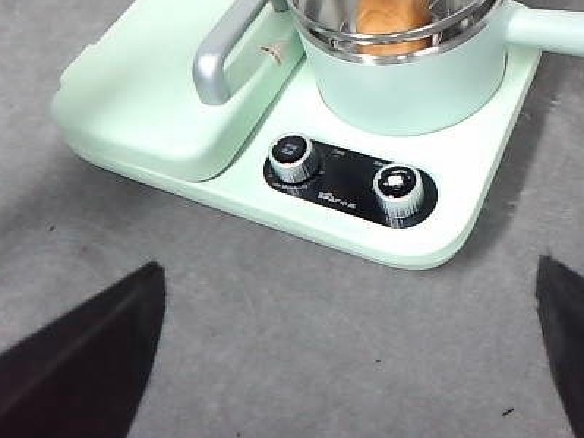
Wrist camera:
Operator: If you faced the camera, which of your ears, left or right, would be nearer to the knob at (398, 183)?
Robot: left
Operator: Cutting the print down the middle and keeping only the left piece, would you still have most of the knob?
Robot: no
